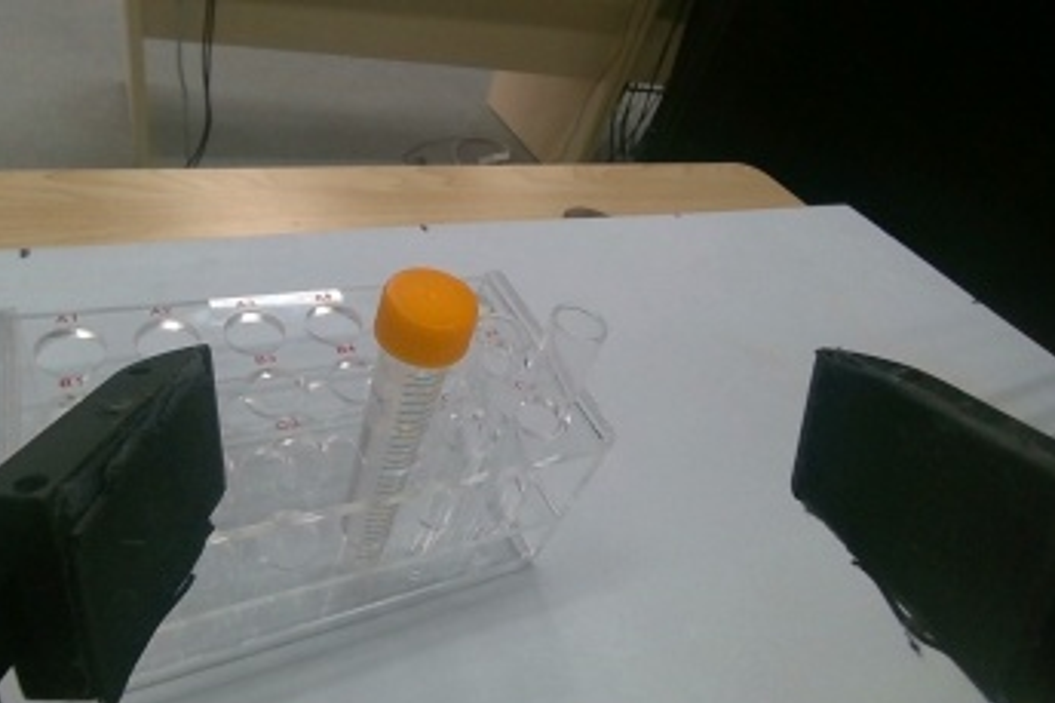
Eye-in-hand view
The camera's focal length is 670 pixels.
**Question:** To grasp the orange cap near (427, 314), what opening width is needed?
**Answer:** ~20 millimeters

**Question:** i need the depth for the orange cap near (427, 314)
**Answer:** ~136 millimeters

